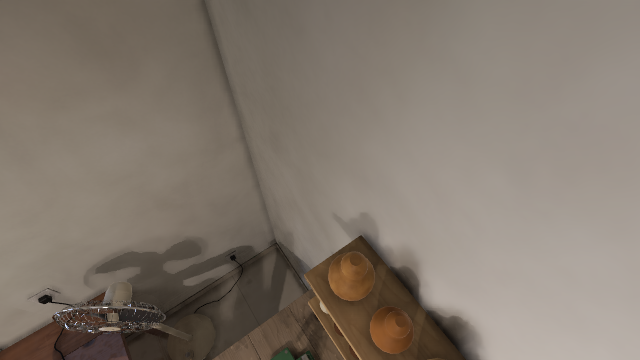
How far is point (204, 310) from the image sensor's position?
2.308 metres

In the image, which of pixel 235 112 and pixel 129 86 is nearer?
pixel 129 86

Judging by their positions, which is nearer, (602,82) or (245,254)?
(602,82)

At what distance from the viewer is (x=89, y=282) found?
5.056ft

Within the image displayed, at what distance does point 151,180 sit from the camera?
132.5cm

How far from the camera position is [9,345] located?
4.976 ft

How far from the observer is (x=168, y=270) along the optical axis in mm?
1884

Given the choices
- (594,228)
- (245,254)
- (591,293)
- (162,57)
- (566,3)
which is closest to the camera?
(566,3)

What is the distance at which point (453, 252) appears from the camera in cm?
50.6

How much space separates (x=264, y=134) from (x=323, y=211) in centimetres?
37.4

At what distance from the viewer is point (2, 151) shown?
0.919m

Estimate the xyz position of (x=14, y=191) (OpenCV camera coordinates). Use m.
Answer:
(-0.994, 0.037, 1.020)

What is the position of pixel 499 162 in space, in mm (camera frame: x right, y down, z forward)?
(198, -19, 345)

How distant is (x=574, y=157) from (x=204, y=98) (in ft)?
3.854

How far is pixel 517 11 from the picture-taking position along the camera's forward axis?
0.257 m

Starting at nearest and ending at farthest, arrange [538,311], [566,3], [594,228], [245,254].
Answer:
[566,3] → [594,228] → [538,311] → [245,254]

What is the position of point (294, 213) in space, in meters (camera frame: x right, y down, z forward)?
(-0.114, 0.149, 1.397)

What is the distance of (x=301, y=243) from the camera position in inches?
63.80

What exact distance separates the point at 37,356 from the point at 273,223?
132.6cm

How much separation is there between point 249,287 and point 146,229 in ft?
3.604

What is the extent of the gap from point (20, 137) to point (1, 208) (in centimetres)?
29.9

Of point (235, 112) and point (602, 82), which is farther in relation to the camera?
point (235, 112)

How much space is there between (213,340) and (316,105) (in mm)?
2117
